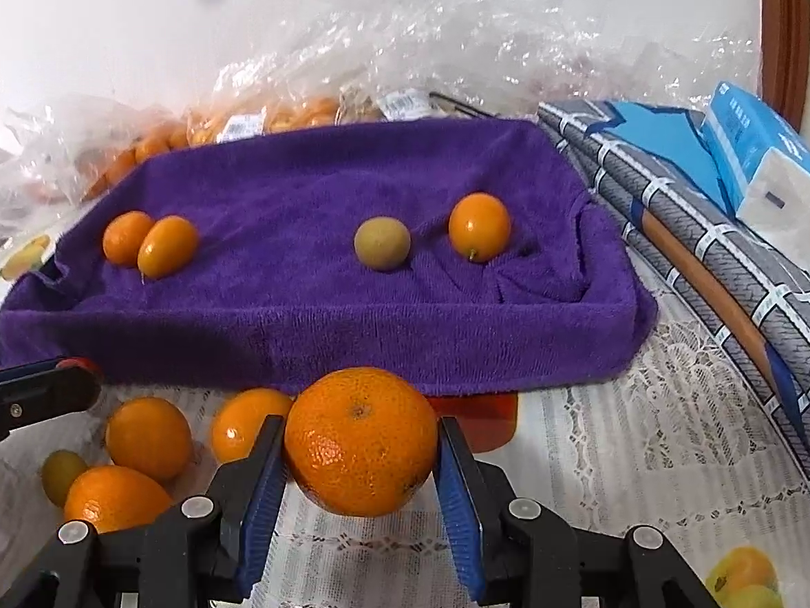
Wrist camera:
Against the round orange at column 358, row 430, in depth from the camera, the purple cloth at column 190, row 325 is farther.
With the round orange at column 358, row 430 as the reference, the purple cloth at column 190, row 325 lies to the left in the picture.
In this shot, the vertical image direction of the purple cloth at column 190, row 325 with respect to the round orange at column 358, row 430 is up.
